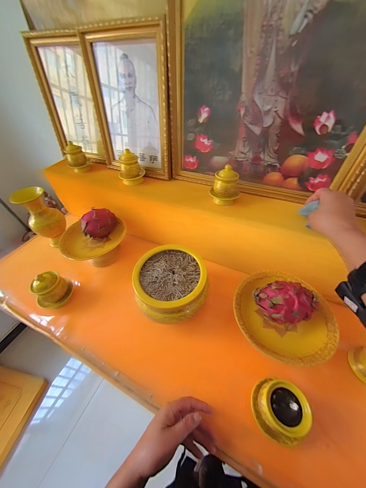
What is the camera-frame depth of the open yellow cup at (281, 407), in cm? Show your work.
Edges: (281, 380), (281, 443)
True size parallel to the image plane: about 11.4 cm
Size in the image = 443 - 380 = 63 px
Focal length: about 180 px
Depth = focal length * true size / size in the image = 180 * 11.4 / 63 = 32.6 cm
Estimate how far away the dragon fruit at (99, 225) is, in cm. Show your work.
Edges: (80, 223), (117, 223)
True size parallel to the image plane: about 11.9 cm
Size in the image = 117 - 80 = 37 px
Depth = focal length * true size / size in the image = 180 * 11.9 / 37 = 57.9 cm
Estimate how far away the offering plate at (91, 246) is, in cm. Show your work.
Edges: (58, 241), (121, 241)
True size parallel to the image plane: about 21.4 cm
Size in the image = 121 - 58 = 63 px
Depth = focal length * true size / size in the image = 180 * 21.4 / 63 = 61.1 cm
